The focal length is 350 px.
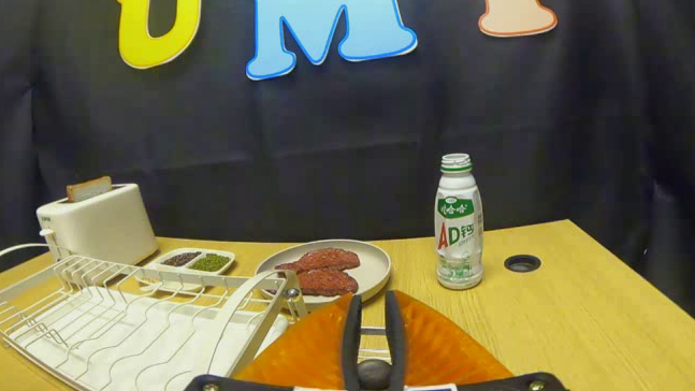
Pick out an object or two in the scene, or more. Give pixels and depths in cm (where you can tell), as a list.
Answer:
- wooden table [624, 346]: 22.6 cm
- bottle [458, 226]: 39.4 cm
- toaster [99, 226]: 48.5 cm
- orange basket [430, 351]
- spoon [374, 374]

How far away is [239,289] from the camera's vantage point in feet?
0.834

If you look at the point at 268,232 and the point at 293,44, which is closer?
the point at 293,44

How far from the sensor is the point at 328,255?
54.8 cm

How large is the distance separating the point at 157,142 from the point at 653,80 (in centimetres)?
107.1

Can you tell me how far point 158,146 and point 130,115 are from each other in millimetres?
123

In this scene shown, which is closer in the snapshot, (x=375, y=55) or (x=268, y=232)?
(x=375, y=55)

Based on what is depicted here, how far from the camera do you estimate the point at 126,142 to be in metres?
0.711

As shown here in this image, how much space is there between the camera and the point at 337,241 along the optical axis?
0.585 m

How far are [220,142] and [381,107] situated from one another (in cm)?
33.0

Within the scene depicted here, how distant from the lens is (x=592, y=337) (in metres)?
0.260

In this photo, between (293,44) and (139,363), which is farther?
(293,44)

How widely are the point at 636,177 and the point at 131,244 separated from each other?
1.006 metres

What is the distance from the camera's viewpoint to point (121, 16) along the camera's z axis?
0.633 m

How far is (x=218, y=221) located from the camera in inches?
28.20

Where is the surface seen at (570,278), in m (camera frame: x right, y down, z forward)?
(0.284, 0.134, 0.380)

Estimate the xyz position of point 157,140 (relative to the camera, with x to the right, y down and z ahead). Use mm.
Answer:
(-426, -127, 694)

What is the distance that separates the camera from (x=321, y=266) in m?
0.518
